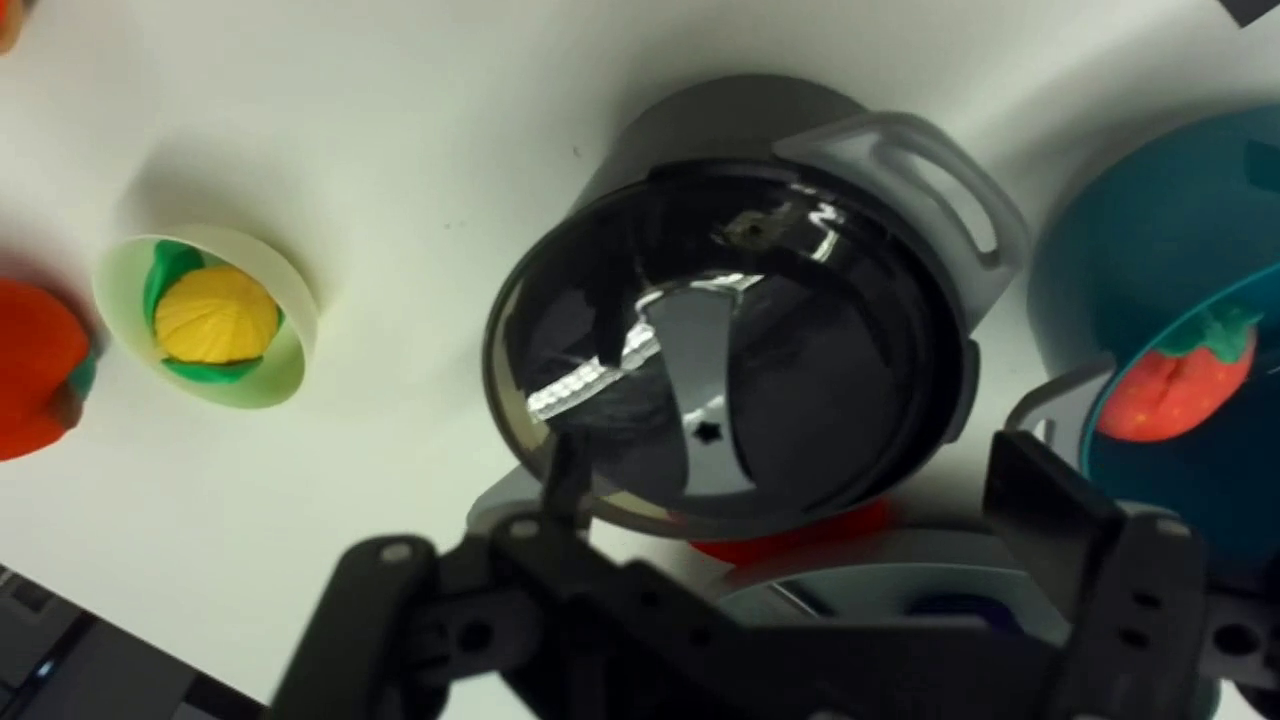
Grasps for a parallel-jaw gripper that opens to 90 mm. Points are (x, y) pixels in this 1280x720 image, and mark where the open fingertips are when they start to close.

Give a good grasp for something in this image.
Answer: [[107, 230], [312, 391]]

